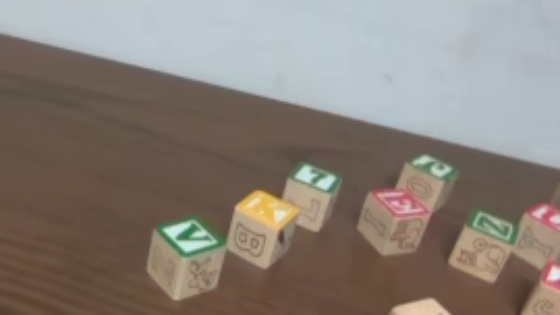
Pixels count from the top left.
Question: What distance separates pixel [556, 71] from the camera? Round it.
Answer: 0.60 m

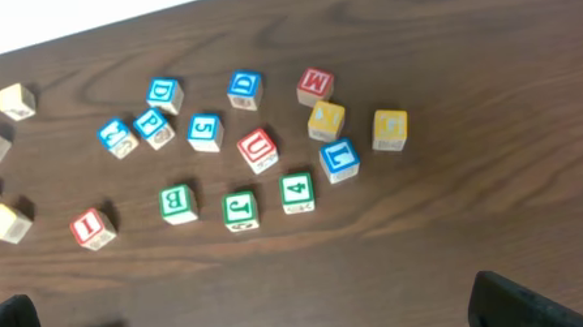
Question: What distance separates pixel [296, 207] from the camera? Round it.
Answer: 0.42 m

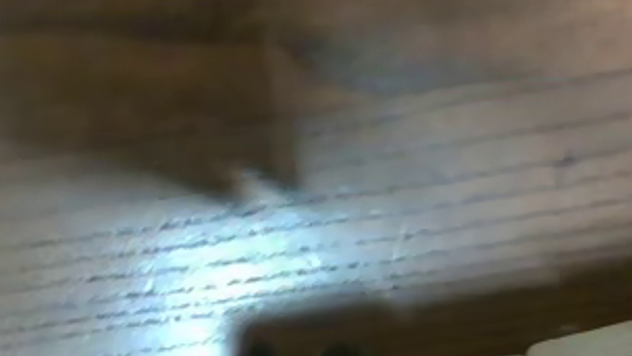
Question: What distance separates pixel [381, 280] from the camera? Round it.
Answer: 0.13 m

